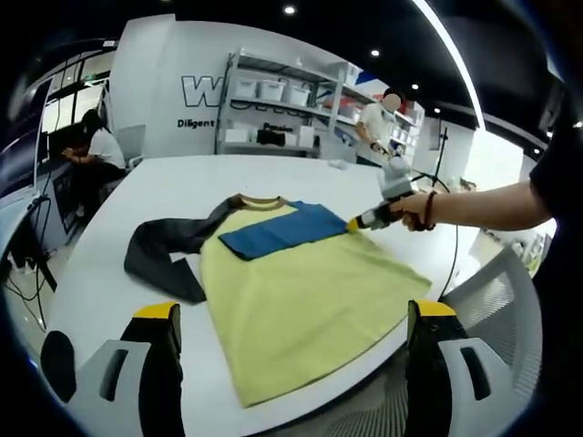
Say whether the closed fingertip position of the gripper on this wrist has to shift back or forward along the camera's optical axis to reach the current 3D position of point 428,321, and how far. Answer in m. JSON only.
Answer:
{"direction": "back", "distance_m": 0.056}

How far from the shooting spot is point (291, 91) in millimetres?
2025

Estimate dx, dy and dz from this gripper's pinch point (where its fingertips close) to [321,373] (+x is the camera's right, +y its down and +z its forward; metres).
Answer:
(0.029, 0.114, 0.030)

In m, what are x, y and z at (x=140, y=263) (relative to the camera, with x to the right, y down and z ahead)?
(-0.229, 0.067, 0.212)

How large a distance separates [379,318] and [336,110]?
2795 mm

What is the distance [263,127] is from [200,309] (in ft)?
9.616

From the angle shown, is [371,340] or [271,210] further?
[271,210]

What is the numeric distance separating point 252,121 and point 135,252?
2.804 meters

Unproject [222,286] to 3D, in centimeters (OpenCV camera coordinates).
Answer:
(-10.1, 9.3, 24.2)

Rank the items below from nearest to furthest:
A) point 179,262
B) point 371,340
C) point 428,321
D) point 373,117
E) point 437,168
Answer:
point 428,321 < point 371,340 < point 179,262 < point 373,117 < point 437,168

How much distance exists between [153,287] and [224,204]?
0.257m

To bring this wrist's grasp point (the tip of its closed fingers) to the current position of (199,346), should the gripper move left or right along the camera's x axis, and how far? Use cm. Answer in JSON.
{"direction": "left", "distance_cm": 10.4}

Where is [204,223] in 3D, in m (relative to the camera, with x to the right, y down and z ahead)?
(-0.173, 0.009, 0.338)

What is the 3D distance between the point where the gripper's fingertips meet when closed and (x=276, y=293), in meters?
0.140

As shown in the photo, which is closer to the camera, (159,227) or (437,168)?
(159,227)

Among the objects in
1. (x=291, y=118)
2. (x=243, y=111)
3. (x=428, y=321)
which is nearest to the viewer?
(x=428, y=321)

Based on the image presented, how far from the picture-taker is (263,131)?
2184 millimetres

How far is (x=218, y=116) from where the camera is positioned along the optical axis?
2255 millimetres

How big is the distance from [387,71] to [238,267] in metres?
5.094

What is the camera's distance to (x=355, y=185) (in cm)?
90.5

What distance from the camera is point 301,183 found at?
76.1 cm

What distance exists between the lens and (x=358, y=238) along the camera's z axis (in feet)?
1.399

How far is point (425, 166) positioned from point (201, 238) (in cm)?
540.9

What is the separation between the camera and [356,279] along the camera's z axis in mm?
301

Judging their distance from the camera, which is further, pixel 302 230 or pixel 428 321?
pixel 302 230

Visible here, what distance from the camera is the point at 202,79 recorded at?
1870 millimetres

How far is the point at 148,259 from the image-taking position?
226 millimetres
